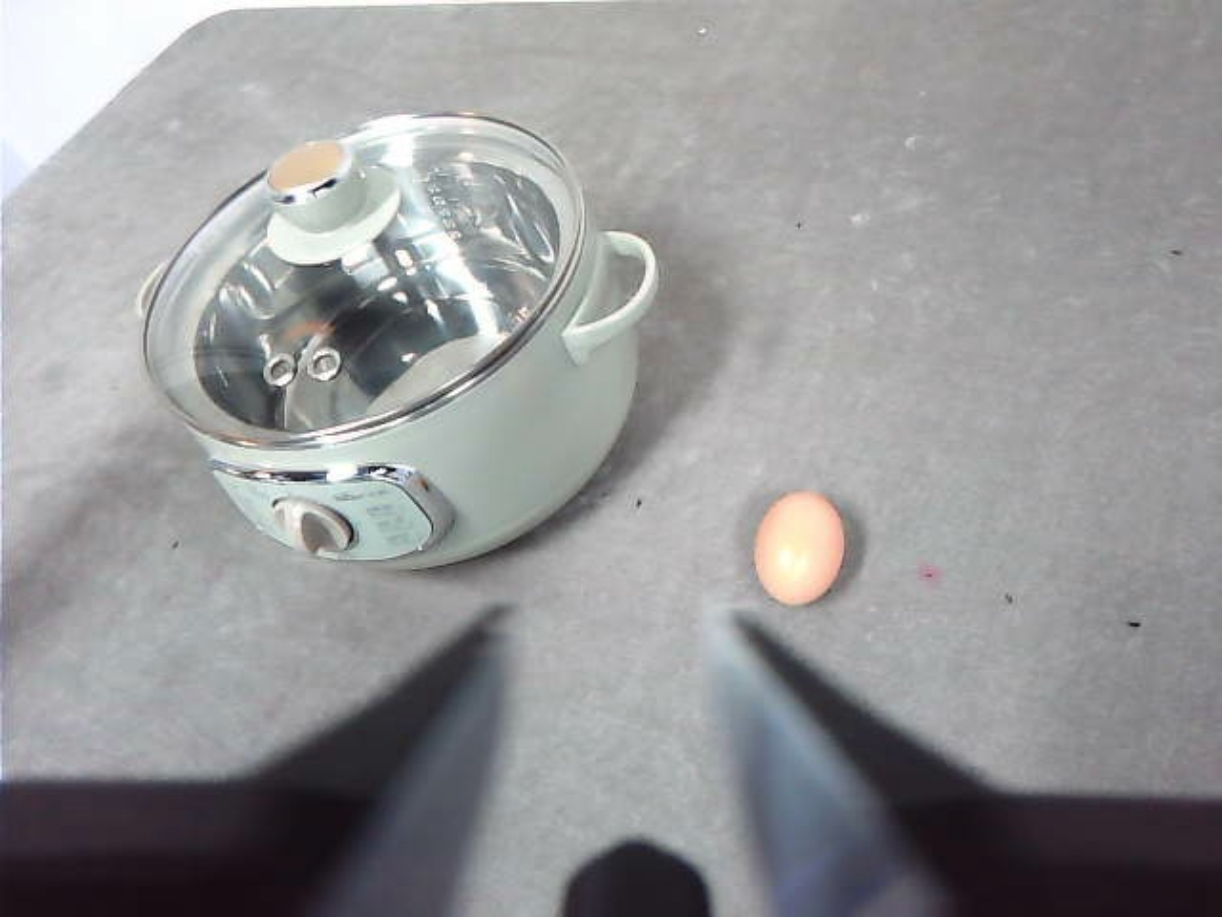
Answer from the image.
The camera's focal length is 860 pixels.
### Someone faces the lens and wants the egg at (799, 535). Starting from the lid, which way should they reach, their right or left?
left

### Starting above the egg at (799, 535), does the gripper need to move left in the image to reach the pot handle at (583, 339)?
yes

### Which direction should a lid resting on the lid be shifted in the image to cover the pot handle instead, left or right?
right

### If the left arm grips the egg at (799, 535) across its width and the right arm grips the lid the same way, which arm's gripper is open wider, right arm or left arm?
right arm

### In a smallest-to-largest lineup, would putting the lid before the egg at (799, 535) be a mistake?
yes

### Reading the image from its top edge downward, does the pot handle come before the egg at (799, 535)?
yes

